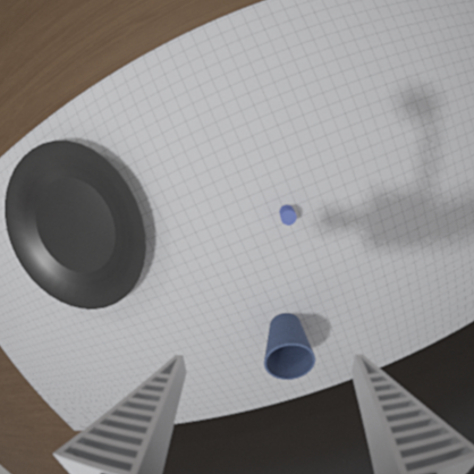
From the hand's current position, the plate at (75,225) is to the left.
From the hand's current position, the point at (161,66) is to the left.
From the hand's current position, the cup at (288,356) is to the right.
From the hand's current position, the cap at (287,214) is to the right.
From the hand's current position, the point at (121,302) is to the left.
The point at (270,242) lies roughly 26.9 centimetres from the fingertips.
